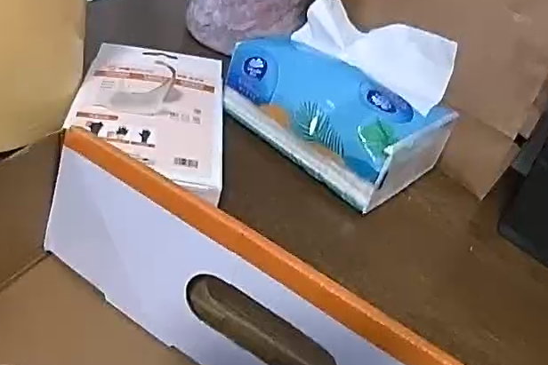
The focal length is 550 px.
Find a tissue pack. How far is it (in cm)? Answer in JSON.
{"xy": [342, 126], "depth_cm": 32.1}
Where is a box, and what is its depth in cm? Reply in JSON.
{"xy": [155, 106], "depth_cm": 33.5}
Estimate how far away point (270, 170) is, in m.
0.352
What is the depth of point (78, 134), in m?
0.214
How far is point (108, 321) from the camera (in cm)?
23.5
